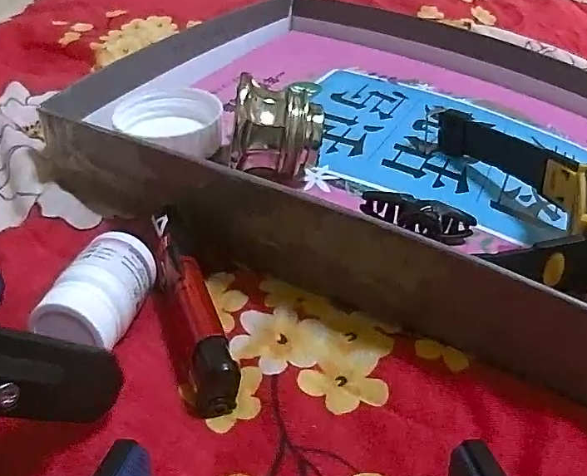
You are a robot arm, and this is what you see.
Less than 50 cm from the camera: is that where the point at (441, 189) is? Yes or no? Yes
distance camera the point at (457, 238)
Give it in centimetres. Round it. The distance between the lens and the point at (457, 238) is 18 cm.
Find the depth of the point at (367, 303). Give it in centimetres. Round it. The point at (367, 303) sits 17 cm from the camera.
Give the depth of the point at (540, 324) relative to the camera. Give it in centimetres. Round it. Measured from the camera, the point at (540, 324) is 13 cm away.
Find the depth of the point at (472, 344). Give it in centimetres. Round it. The estimated depth of the point at (472, 344) from the camera is 15 cm.
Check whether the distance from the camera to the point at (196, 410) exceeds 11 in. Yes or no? No
